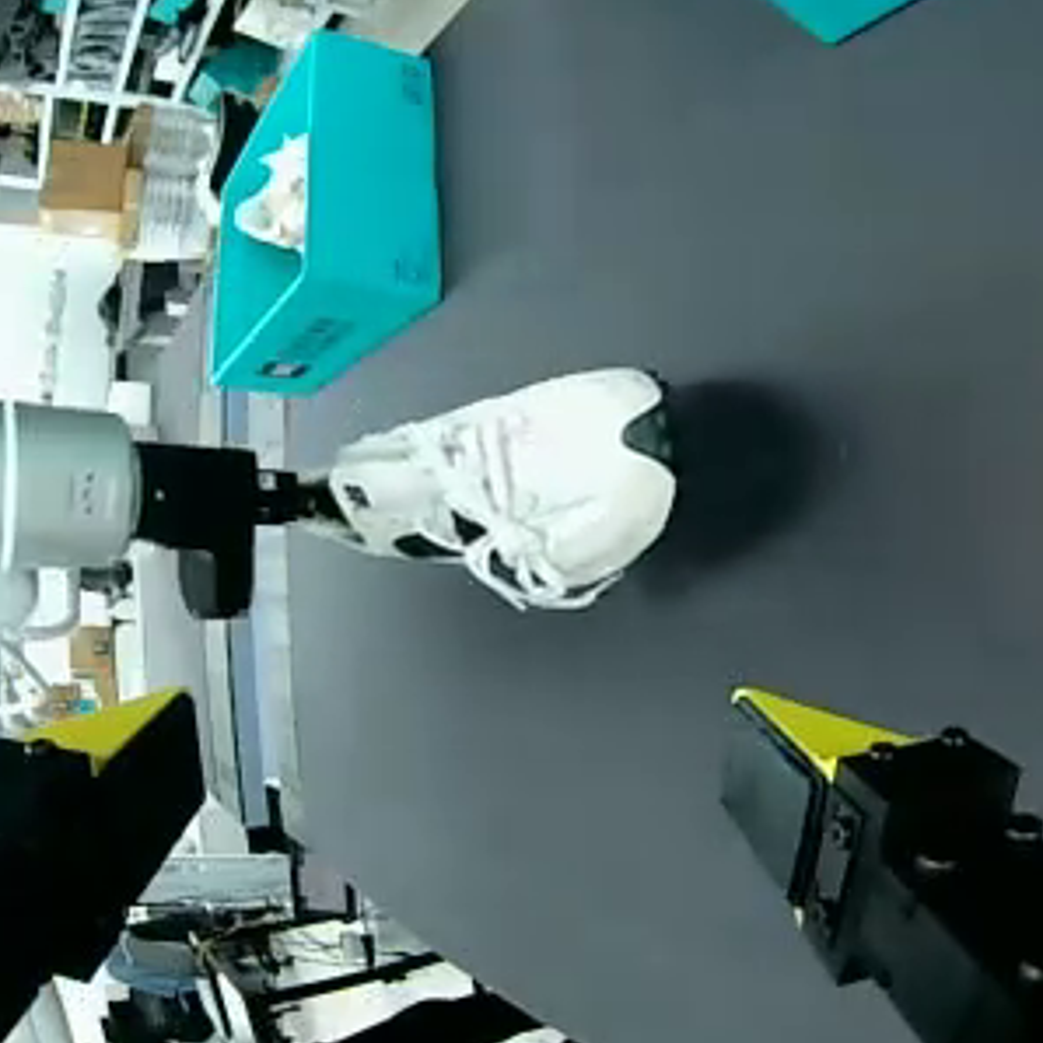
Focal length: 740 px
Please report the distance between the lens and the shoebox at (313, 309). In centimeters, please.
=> 69.2 centimeters
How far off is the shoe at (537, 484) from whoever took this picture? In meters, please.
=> 0.339 meters
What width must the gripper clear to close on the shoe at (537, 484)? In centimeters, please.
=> 10.7 centimeters
